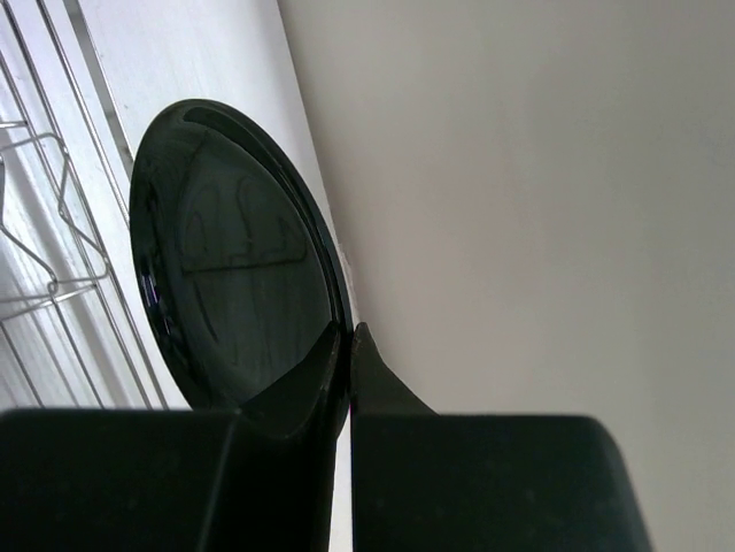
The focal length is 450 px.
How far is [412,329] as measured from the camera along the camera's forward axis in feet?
1.774

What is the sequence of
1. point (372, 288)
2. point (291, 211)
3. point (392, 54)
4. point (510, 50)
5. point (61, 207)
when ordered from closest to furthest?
point (291, 211)
point (61, 207)
point (510, 50)
point (392, 54)
point (372, 288)

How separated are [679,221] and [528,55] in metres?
0.172

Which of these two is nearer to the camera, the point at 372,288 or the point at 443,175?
the point at 443,175

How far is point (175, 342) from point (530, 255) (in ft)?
1.062

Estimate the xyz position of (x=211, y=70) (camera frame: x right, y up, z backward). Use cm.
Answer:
(-14.0, 19.0, -39.9)

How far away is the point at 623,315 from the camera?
38.8 cm

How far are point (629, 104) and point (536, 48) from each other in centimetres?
8.2

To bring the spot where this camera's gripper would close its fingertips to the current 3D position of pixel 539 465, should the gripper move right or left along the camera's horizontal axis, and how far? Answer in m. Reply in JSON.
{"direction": "right", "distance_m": 0.018}

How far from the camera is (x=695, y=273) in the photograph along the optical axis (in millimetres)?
343

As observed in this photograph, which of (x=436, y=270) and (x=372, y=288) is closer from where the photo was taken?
(x=436, y=270)

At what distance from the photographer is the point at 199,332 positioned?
0.644ft

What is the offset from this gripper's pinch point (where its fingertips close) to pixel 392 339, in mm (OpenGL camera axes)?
(37, -55, -418)

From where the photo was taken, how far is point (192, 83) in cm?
38.4

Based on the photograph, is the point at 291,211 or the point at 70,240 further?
the point at 70,240

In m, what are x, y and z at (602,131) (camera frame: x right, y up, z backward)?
(0.181, 0.116, -0.344)

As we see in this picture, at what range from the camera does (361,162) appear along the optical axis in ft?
1.608

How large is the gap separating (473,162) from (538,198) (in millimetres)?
67

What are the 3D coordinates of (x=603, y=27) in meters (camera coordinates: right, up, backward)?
(0.169, 0.183, -0.318)

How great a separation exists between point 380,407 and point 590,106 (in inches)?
13.73

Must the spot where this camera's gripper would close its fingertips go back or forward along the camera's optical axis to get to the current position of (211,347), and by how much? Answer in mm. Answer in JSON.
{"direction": "forward", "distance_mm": 44}

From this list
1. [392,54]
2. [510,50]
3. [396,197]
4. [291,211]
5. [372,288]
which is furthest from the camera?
[372,288]

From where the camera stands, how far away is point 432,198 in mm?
456

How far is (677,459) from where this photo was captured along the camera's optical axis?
1.343ft

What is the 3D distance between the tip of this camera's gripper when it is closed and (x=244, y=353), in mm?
56

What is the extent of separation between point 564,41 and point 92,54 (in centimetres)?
34.9

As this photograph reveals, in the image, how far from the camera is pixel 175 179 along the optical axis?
17.9 centimetres
